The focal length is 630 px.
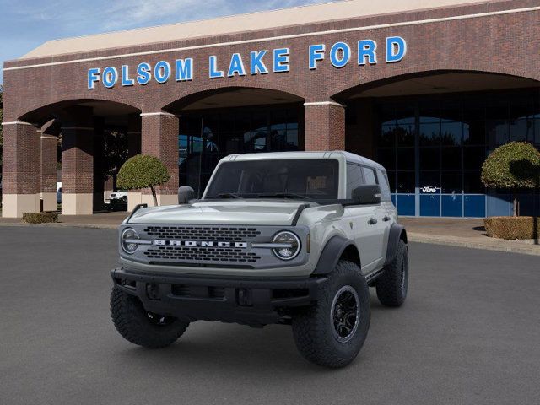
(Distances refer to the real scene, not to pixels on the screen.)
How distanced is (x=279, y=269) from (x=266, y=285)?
0.63 feet

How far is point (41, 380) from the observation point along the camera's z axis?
17.5 feet

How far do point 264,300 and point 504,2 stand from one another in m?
23.5

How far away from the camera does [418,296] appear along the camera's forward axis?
959 cm

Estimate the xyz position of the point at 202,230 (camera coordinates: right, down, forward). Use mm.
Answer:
(-573, 242, 5418)

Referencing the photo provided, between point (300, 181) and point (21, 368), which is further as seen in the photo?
point (300, 181)

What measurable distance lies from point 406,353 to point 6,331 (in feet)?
14.7

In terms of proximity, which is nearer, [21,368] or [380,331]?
[21,368]

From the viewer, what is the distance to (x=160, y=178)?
3080 centimetres

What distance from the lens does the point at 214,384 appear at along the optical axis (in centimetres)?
521

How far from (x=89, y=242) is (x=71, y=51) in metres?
22.4

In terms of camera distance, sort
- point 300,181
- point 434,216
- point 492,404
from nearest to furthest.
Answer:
point 492,404
point 300,181
point 434,216

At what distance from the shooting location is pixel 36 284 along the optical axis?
10844 mm

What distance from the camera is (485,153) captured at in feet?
110

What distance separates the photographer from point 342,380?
532cm

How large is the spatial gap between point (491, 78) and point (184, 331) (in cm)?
2590

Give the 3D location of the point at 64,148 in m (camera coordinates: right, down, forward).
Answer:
(-13.02, -3.40, 40.19)

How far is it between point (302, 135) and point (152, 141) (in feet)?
31.2

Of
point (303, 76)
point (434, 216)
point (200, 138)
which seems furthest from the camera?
point (200, 138)

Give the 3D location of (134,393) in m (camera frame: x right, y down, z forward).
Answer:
(-1.06, 1.50, 4.97)

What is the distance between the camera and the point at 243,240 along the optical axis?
17.3 ft

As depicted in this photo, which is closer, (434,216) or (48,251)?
(48,251)

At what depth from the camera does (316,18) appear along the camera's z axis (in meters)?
31.2
